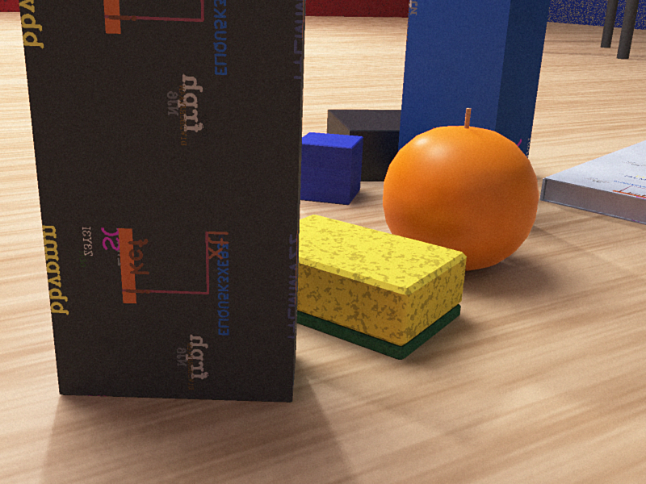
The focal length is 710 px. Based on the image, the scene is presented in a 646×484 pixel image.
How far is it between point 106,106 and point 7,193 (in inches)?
12.16

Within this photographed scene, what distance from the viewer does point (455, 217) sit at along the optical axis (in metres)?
0.346

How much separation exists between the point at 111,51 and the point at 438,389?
0.168m

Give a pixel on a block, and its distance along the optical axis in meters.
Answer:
(330, 168), 0.489 meters

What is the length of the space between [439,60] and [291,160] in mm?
270

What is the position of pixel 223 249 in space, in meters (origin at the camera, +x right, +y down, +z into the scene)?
(-0.033, 0.003, 0.239)

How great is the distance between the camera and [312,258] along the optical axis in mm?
309

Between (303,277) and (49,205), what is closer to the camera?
(49,205)

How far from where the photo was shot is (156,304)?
24.6 cm

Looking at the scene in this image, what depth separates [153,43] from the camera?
21.6cm

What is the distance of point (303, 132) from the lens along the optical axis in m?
0.729

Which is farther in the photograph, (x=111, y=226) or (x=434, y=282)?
(x=434, y=282)

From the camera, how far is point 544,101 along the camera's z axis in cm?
100.6

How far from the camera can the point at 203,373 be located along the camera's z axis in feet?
0.836

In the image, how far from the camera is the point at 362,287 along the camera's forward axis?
11.50 inches

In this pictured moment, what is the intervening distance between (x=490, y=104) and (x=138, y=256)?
0.897 feet

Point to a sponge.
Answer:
(375, 285)

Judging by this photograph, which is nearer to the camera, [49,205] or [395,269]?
[49,205]

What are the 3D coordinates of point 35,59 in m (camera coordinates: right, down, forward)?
(-0.088, -0.056, 0.217)
